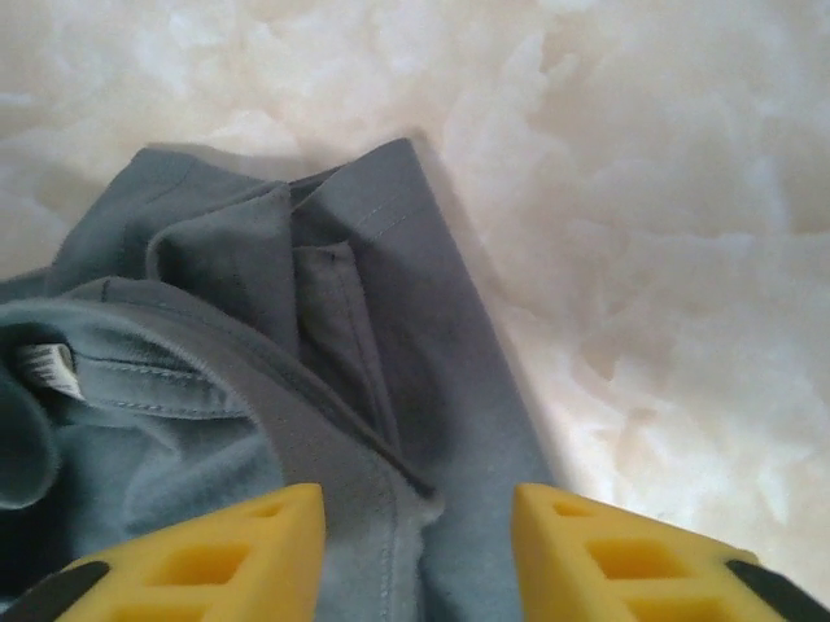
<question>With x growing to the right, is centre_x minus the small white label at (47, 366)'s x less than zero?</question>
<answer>no</answer>
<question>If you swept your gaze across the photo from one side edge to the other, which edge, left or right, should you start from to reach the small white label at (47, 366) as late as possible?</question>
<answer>right</answer>
